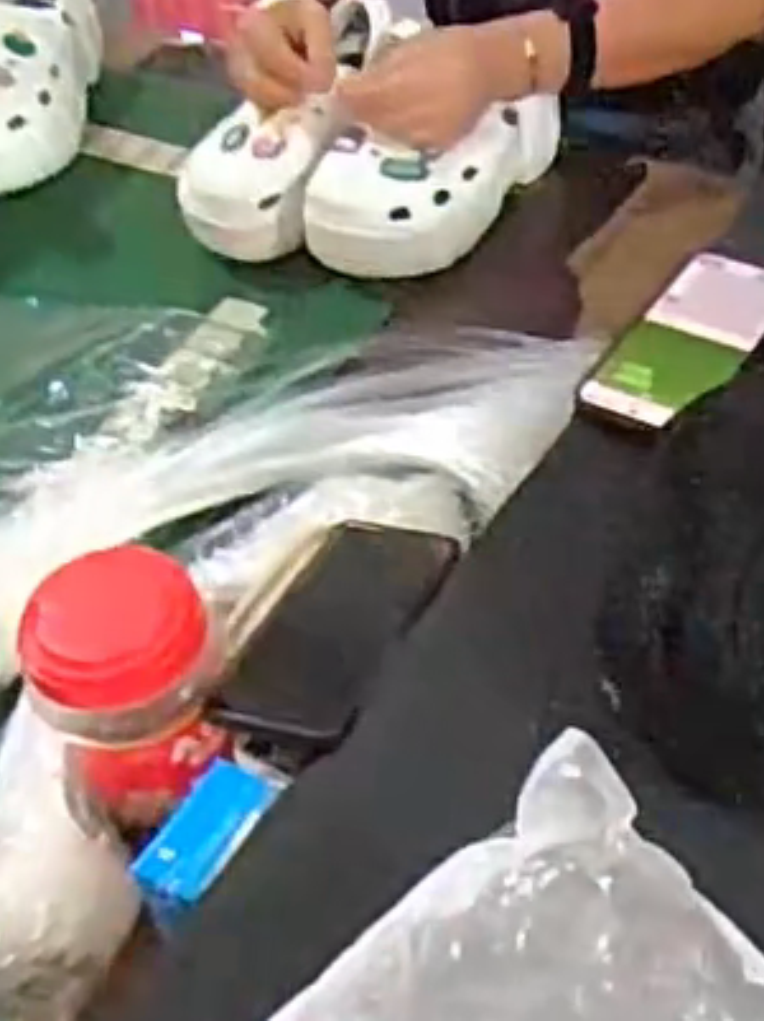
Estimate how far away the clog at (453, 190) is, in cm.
110.3
